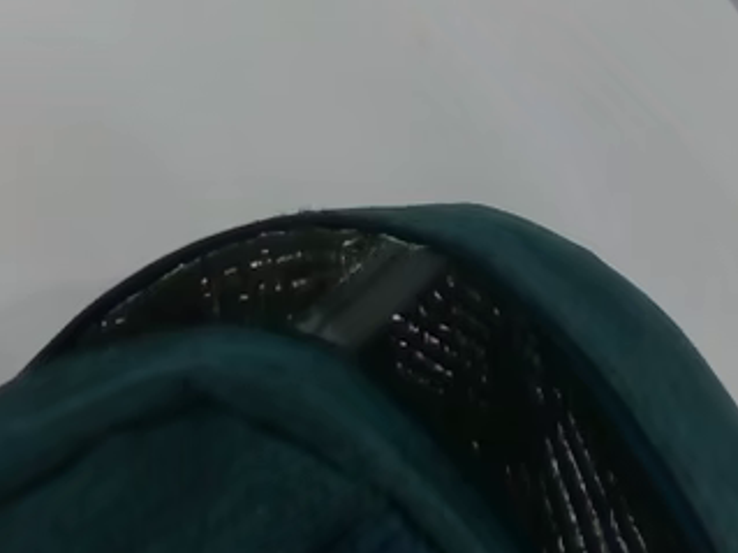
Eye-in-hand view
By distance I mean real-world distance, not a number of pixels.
Point x=79, y=290 lies at a distance from point x=96, y=3 of about 12.6 centimeters.
The estimated distance from point x=345, y=68 to point x=93, y=290 is 19.0 centimeters.
Depth-wise, of point x=278, y=45 and point x=690, y=271, the nearer is point x=278, y=45.
The distance between the lens and point x=79, y=290 is 41.7 centimeters.
As for point x=96, y=3 and point x=345, y=68, the farther away is point x=345, y=68.
The distance between the camera and point x=93, y=290 comes out to 42.1 centimeters.
Point x=174, y=17 is at a depth of 51.7 centimeters.
Straight-line distance, point x=278, y=45 to point x=690, y=271: 23.3 centimeters.
